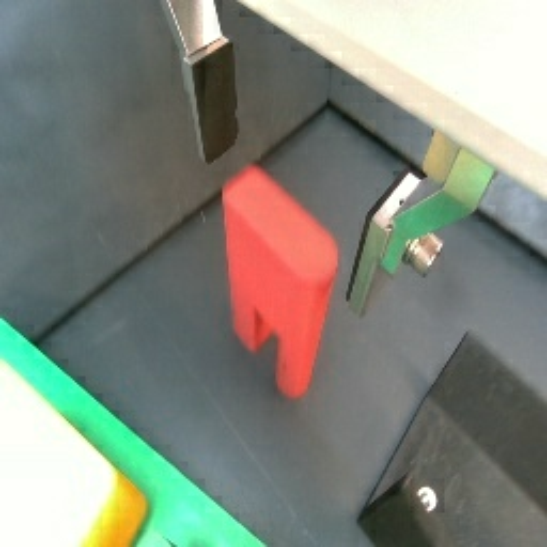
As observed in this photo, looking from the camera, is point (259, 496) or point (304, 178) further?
point (304, 178)

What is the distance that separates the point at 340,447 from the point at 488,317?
14.3 centimetres

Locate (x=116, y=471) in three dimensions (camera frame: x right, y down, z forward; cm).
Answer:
(-5.1, 5.1, 11.3)

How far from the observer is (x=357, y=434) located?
0.699 ft

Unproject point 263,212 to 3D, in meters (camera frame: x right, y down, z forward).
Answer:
(-0.002, -0.022, 0.161)

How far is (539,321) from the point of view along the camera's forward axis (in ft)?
0.831

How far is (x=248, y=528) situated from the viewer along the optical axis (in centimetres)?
18.8

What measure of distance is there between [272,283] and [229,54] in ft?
0.262

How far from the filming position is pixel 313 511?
19.3 centimetres

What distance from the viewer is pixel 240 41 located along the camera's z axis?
0.990ft

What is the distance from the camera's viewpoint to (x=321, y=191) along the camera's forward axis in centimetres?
31.2

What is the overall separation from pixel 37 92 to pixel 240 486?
235 mm

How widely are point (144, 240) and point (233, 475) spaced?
0.151 meters

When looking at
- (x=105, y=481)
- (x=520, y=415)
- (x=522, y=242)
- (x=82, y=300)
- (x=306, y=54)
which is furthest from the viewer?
(x=306, y=54)

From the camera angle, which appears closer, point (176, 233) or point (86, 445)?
point (86, 445)

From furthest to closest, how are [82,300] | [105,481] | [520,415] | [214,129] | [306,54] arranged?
[306,54], [82,300], [520,415], [214,129], [105,481]

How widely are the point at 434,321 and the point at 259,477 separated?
0.510 feet

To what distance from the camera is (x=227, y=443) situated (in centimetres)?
20.9

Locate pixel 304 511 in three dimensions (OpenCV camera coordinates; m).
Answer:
(0.022, 0.104, 0.193)

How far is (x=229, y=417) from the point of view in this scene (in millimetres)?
217

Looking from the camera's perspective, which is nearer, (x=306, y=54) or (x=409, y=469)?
(x=409, y=469)

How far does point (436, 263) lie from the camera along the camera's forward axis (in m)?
0.277

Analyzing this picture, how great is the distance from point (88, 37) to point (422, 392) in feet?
0.989
